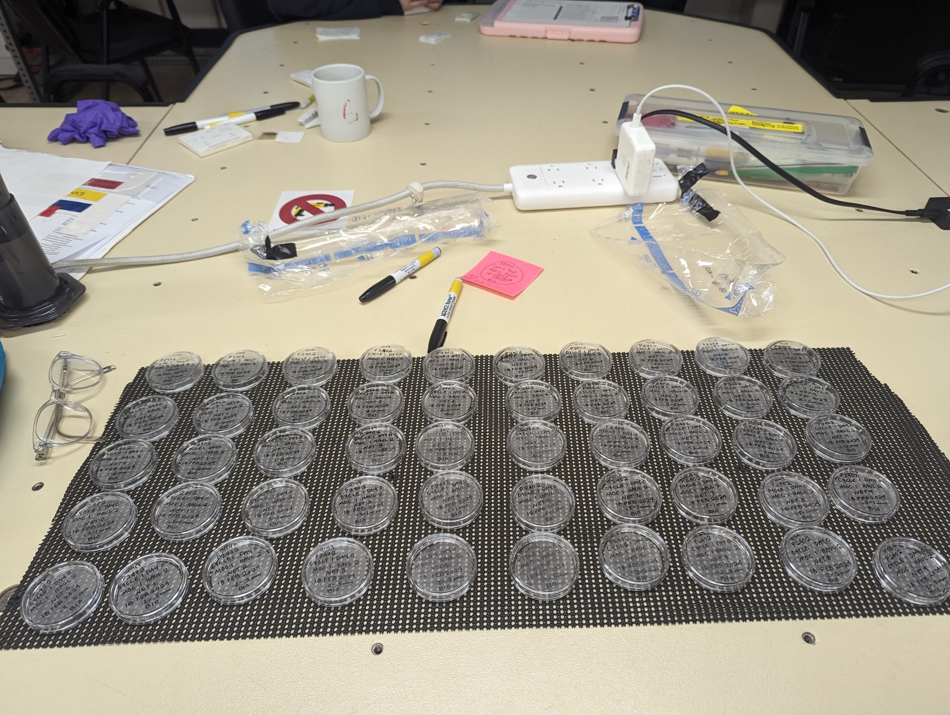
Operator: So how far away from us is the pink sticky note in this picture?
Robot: About 33.3 in.
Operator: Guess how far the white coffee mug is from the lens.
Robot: About 41.0 in.
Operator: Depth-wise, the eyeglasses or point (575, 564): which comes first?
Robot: Point (575, 564).
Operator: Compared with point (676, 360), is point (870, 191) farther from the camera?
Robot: Yes.
